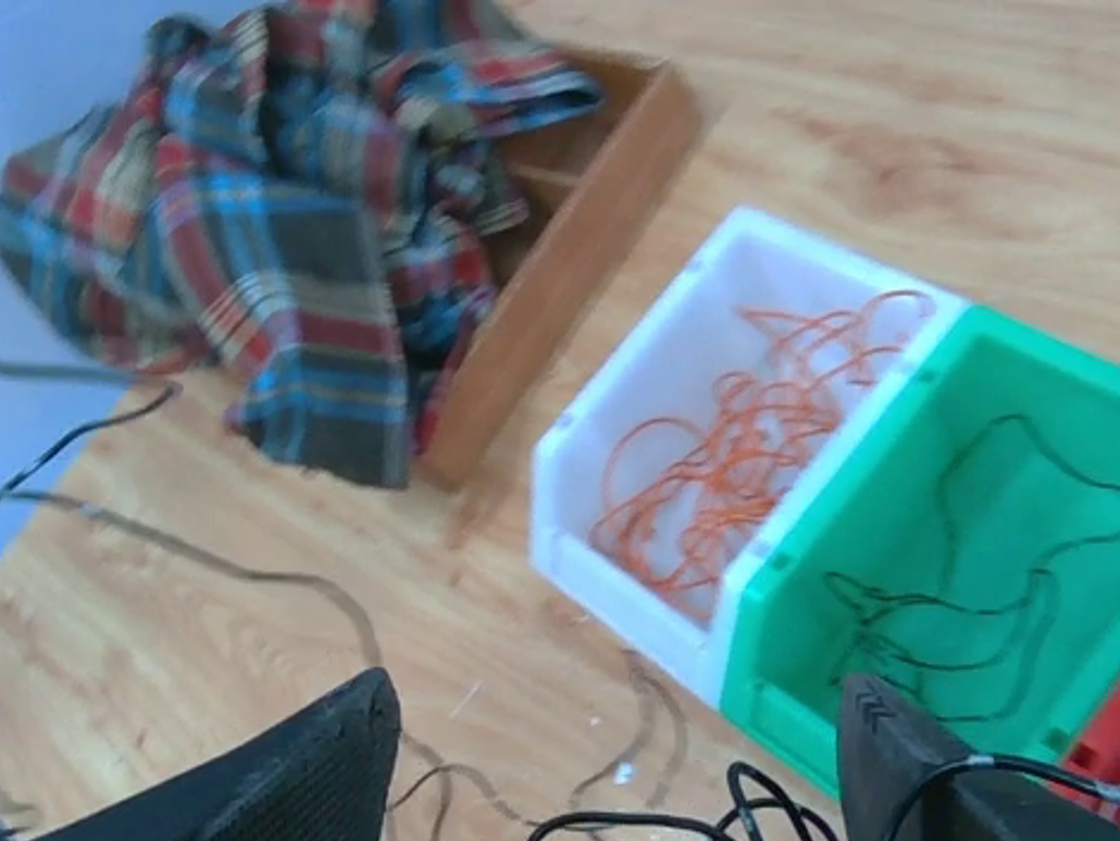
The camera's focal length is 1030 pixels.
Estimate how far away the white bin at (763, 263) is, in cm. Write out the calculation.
Actual span ≈ 18.6 cm
Edges: (598, 621), (833, 245)
Span in pixels = √((833 - 598)² + (621 - 245)²) = 443 px
Distance from the camera = focal length × actual span / span in pixels = 1030 × 18.6 / 443 = 43.2 cm
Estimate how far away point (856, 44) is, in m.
0.572
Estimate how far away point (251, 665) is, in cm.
55.7
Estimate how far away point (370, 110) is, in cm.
51.9
